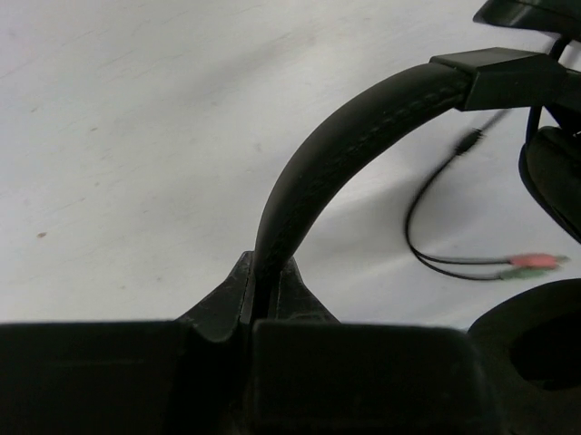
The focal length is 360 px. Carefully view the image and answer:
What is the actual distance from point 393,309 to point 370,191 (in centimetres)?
10.8

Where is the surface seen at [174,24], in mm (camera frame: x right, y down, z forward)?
(-76, -137, 245)

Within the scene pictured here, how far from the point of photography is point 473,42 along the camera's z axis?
0.241 m

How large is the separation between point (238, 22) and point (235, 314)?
8.91 inches

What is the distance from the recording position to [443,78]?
0.092 m

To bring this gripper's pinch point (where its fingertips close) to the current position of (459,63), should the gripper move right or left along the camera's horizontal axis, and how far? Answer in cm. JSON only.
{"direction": "right", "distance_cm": 5.2}

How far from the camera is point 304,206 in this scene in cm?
10.0

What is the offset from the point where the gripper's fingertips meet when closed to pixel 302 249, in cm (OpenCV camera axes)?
(2.1, 0.7, 14.5)

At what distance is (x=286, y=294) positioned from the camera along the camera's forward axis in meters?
0.096

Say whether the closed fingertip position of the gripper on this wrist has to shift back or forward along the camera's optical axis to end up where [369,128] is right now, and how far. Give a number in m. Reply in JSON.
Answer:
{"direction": "back", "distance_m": 0.057}

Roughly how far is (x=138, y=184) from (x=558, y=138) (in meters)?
0.265

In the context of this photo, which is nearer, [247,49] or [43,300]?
[247,49]

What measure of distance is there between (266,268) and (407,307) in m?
0.235

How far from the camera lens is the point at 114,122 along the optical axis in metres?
0.268

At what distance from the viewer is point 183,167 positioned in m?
0.276

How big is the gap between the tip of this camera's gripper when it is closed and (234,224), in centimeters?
14.5

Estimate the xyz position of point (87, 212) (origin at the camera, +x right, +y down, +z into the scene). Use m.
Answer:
(-0.162, -0.007, 0.292)

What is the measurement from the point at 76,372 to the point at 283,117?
0.813 feet

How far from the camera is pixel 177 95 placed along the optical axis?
0.853 feet

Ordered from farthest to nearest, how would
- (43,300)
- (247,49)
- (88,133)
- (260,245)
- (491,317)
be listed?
1. (43,300)
2. (88,133)
3. (247,49)
4. (491,317)
5. (260,245)

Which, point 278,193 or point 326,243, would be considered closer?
point 278,193

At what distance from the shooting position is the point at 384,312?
31.0 cm

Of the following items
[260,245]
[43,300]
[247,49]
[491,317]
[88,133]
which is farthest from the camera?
[43,300]

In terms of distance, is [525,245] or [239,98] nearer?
[239,98]

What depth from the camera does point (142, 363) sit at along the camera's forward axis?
0.119 feet

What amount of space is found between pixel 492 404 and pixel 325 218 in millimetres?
257

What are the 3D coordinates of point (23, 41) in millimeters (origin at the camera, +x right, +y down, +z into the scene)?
(-186, -129, 252)
